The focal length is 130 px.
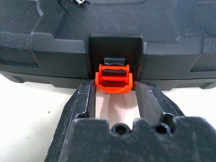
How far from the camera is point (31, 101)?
0.402ft

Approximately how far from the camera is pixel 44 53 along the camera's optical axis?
0.08m

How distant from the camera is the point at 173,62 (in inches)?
3.41

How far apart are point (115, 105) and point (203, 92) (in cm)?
8.4

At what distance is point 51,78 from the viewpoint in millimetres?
108

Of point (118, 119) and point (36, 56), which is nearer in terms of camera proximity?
point (36, 56)

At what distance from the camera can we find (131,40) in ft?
0.28

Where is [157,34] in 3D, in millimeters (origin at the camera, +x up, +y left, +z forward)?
(30, -33, 85)

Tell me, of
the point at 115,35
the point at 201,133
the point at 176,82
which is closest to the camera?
the point at 201,133

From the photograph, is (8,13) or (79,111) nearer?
(79,111)

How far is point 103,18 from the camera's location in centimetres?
9.5

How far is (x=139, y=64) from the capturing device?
89mm

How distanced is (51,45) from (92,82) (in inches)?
1.39

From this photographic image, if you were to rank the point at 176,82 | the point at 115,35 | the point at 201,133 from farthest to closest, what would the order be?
the point at 176,82, the point at 115,35, the point at 201,133

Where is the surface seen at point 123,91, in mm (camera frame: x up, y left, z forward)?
(-8, -13, 103)

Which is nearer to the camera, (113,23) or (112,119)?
(113,23)

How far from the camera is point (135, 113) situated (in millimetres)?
114

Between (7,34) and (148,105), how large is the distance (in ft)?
0.33

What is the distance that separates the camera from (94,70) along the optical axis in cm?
10.4

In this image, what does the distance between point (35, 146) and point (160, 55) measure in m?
0.11

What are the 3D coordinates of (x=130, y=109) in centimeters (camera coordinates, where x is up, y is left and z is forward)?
(-2.5, -2.1, 11.6)

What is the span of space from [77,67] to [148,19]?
0.200 feet

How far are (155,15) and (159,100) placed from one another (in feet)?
0.21
